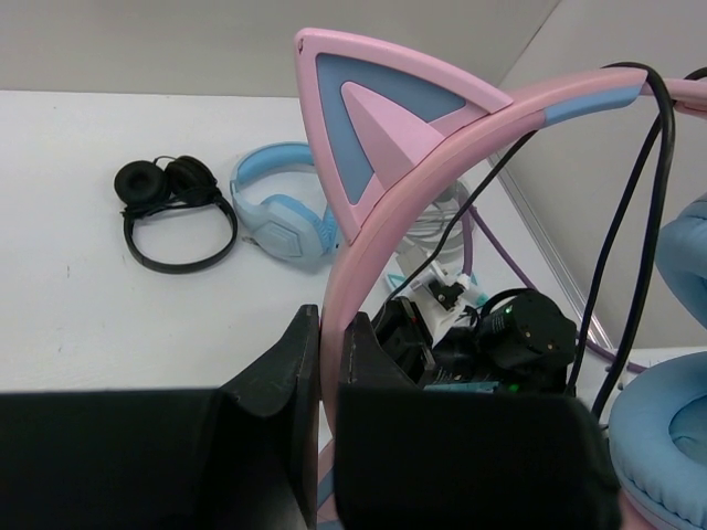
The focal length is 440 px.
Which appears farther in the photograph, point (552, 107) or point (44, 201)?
point (44, 201)

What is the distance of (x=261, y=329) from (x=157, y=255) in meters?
0.174

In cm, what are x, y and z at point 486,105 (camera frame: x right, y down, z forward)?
(3.1, -3.8, 10.1)

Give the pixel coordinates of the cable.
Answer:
[607, 254]

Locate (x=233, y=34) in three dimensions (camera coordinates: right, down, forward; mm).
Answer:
(-190, -372, 683)

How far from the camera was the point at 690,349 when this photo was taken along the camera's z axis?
0.637 meters

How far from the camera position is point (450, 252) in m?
0.719

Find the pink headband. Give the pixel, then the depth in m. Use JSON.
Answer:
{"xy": [442, 166], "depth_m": 0.105}

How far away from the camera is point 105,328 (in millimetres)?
522

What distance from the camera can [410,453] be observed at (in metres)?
0.032

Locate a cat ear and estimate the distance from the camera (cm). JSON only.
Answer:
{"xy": [376, 123], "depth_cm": 10.4}

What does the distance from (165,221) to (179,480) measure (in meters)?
0.643

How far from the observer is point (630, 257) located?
783 millimetres

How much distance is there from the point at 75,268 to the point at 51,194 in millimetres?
120

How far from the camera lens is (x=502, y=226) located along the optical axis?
0.852 meters

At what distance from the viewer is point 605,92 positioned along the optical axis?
100 mm

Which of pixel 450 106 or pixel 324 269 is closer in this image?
pixel 450 106

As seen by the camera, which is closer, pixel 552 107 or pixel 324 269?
pixel 552 107

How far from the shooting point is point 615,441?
6.60 inches

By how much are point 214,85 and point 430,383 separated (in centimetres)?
63.9
